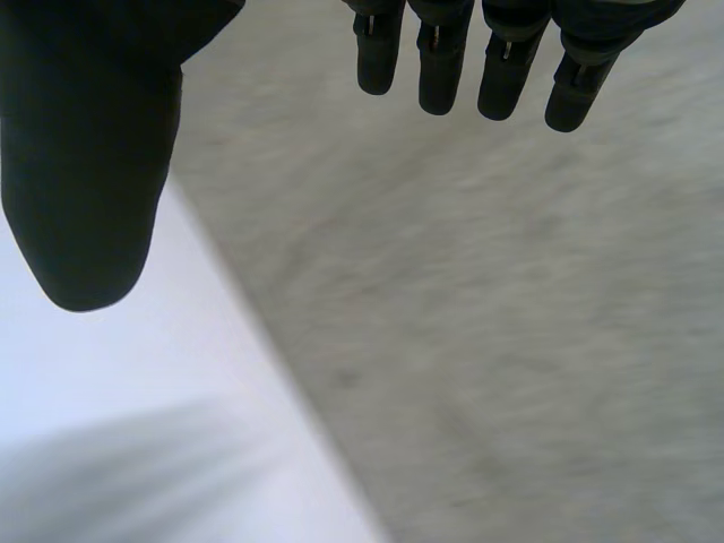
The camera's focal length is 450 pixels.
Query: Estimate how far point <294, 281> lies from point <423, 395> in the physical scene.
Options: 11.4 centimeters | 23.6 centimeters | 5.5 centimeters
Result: 23.6 centimeters
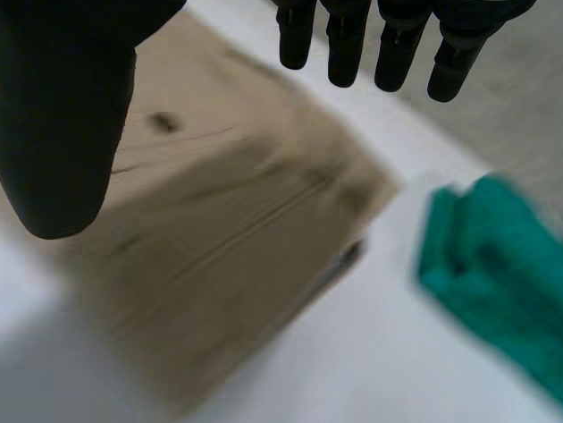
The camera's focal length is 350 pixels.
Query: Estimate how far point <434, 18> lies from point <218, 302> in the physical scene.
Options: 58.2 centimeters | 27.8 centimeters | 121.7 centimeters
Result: 58.2 centimeters
